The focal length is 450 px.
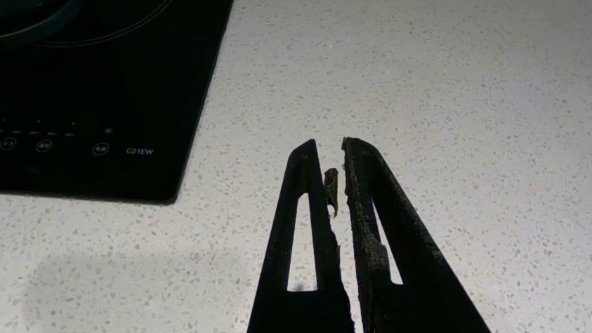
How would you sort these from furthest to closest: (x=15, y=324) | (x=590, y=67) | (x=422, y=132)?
(x=590, y=67) > (x=422, y=132) > (x=15, y=324)

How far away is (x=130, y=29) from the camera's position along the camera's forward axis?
429mm

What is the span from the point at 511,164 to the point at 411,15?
0.179 meters

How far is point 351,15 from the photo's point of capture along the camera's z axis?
1.419 ft

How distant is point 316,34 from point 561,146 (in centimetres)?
22.8

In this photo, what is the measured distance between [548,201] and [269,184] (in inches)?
7.81

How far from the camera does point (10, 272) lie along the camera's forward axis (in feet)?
0.974

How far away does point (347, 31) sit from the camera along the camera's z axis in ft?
1.372

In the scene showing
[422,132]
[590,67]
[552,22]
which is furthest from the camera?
[552,22]

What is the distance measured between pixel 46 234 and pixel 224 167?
13.0cm

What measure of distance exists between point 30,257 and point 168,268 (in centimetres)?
9.5

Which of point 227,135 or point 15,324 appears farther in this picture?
point 227,135

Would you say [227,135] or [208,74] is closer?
[227,135]

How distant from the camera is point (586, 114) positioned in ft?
1.162

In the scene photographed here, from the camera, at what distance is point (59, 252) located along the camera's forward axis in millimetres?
304

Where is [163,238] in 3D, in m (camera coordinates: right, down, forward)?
(-0.090, 0.049, 0.308)

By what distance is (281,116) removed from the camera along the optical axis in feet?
1.194

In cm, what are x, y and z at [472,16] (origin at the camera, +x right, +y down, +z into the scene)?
(16.8, -14.3, 42.4)

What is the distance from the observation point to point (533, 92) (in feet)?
1.210

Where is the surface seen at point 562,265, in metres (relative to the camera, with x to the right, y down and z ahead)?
(0.173, 0.065, 0.288)

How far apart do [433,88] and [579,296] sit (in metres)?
0.187

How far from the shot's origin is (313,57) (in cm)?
40.1

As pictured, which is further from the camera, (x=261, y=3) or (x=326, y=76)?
(x=261, y=3)
